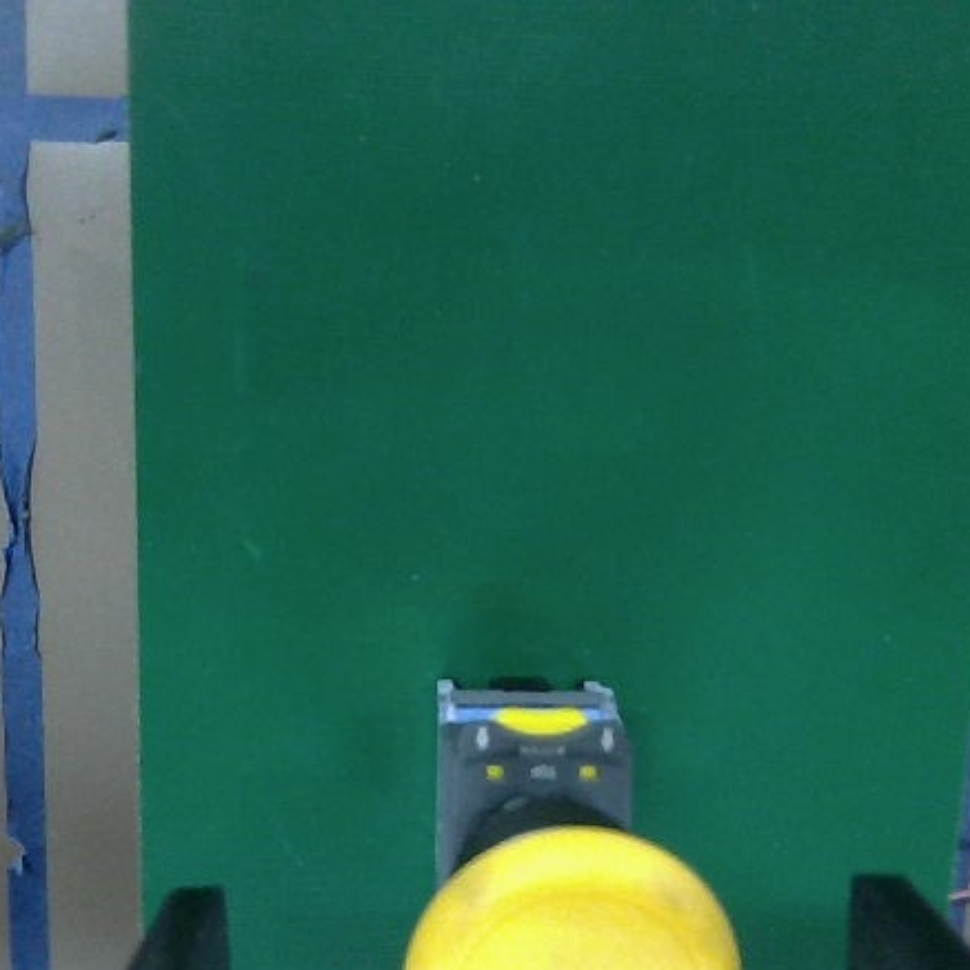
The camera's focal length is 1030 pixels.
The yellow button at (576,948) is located 24 millimetres from the end effector's fingertips.
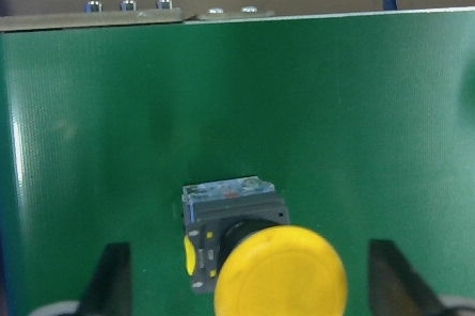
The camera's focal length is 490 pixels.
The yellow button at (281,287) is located 20 millimetres from the end effector's fingertips.
